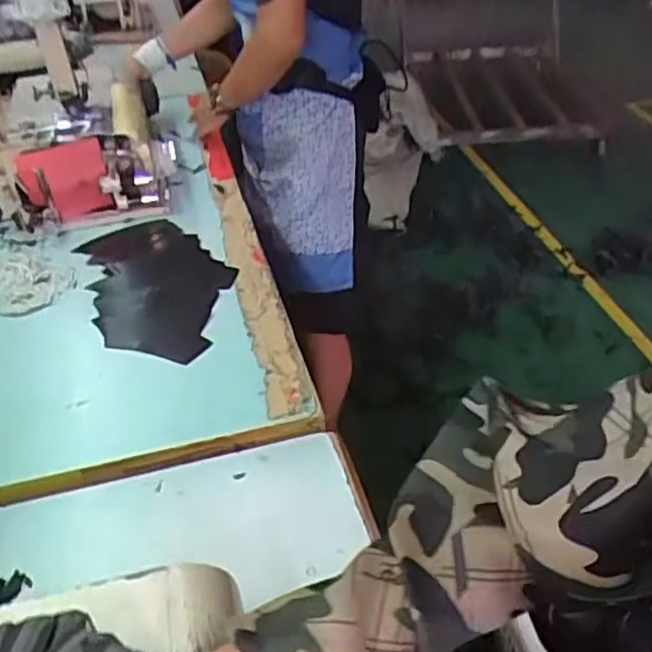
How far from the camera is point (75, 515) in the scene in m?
0.70

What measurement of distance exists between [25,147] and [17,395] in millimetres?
413

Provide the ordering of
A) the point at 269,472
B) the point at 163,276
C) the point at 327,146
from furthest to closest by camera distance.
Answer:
the point at 327,146 → the point at 163,276 → the point at 269,472

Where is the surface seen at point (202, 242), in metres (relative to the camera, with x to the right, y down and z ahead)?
(-0.187, -0.126, 1.050)

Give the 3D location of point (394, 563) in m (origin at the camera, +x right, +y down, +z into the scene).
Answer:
(0.036, 0.126, 0.366)

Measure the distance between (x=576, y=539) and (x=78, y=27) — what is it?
184.2cm

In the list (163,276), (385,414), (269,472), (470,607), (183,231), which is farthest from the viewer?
(385,414)

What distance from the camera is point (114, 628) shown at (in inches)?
17.59

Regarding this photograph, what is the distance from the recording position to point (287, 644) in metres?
0.33

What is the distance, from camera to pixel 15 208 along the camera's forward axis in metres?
1.07

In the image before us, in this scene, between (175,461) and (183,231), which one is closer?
(175,461)

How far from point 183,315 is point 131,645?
20.27 inches

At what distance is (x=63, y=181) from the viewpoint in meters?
1.06

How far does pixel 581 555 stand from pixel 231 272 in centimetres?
75.2

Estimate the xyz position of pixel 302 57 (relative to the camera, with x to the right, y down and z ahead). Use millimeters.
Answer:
(-39, -441, 1137)

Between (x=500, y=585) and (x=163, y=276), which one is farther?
(x=163, y=276)

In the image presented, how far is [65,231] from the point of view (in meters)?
1.09

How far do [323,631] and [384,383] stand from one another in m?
1.49

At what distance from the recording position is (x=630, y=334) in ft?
7.09

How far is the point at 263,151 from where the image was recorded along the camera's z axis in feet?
4.27

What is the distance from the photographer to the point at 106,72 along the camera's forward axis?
1.20 m

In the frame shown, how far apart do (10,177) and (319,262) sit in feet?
1.83

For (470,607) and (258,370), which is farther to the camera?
(258,370)
